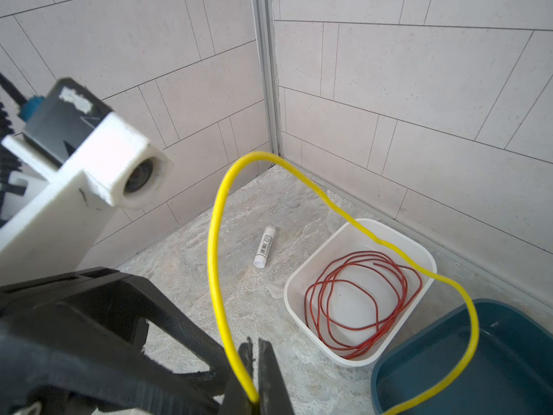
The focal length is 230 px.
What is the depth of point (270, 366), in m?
0.075
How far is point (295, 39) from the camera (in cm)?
52.2
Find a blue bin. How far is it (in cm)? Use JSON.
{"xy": [525, 375], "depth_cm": 32.4}
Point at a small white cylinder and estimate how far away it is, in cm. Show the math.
Position in the image: (269, 232)
Opposite edges: (258, 267), (270, 226)
Span in the image = √((270 − 258)² + (267 − 226)²) = 43 px
Real span ≈ 9.6 cm
Depth = focal length × real span ÷ span in the image = 230 × 9.6 ÷ 43 = 51.3 cm
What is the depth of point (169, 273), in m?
0.530
